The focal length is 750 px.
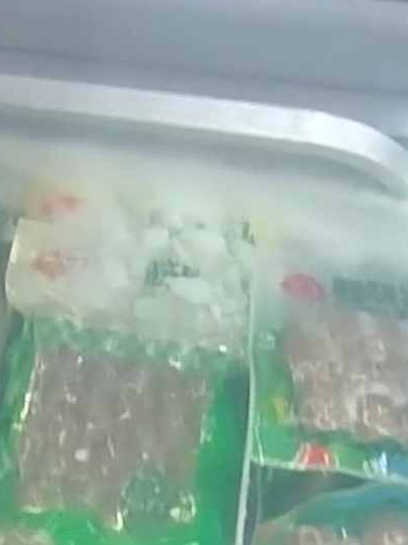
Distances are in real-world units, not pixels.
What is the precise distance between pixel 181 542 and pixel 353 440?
142 mm

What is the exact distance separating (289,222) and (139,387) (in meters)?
0.165

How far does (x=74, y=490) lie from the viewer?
1.814 feet

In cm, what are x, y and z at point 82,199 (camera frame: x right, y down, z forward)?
(-9.5, -5.7, 57.8)

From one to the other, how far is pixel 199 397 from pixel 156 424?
0.119ft

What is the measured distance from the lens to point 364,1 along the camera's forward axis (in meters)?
0.424

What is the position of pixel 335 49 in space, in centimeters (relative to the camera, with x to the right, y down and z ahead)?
(7.6, -12.8, 42.3)

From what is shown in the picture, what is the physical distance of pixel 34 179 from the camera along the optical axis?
1.866 feet

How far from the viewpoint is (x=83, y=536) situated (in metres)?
0.555

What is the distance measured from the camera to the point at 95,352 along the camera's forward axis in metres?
0.558

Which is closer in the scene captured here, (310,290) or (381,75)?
(381,75)

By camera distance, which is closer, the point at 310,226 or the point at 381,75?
the point at 381,75

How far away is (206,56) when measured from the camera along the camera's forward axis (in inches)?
16.98

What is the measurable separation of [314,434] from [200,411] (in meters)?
0.081

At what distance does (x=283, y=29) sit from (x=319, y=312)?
224mm

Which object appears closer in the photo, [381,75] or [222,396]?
[381,75]

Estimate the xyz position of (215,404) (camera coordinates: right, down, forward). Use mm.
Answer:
(7, 92, 565)

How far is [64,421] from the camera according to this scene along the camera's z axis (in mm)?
556

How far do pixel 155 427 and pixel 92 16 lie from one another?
0.965 feet

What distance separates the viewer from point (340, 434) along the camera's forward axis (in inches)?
21.18

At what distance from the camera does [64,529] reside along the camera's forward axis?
55.3cm
